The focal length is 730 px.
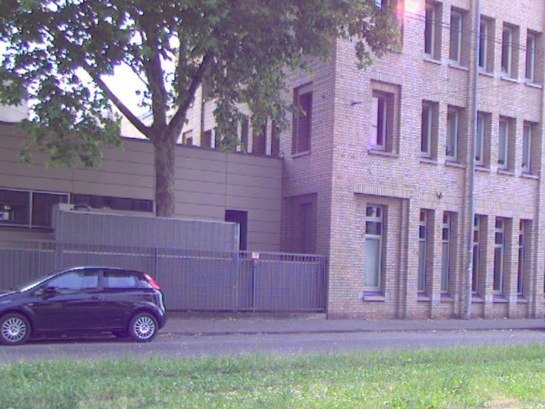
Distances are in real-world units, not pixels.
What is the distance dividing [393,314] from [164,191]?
8.26 m

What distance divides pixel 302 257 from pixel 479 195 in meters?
7.58

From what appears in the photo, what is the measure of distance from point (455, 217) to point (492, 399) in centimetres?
1777

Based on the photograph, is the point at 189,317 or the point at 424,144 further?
the point at 424,144

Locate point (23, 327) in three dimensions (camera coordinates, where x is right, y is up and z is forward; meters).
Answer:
(-4.69, -2.25, 13.81)

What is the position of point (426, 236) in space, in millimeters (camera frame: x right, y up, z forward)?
(5339, -1078, 24842)

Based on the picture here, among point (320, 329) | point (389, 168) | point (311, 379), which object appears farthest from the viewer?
point (389, 168)

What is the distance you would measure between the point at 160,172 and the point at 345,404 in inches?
570

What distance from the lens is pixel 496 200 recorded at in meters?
26.3

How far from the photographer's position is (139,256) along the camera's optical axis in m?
19.8

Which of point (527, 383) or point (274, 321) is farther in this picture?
point (274, 321)

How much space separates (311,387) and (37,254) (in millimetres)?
12160

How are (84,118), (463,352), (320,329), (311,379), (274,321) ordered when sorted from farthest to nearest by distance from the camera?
(274,321)
(320,329)
(84,118)
(463,352)
(311,379)

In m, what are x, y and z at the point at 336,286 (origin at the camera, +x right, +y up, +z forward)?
(2.04, -2.47, 22.55)

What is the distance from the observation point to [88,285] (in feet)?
48.0

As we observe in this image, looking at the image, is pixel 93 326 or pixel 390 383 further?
pixel 93 326

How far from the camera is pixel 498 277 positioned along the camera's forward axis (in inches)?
1047

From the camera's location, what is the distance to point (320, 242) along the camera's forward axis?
2278 centimetres

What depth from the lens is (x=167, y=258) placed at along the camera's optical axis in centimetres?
2022

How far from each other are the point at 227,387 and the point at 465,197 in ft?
62.4

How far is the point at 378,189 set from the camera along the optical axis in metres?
23.4

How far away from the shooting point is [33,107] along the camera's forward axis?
15105 mm

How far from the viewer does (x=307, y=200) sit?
24.5 metres
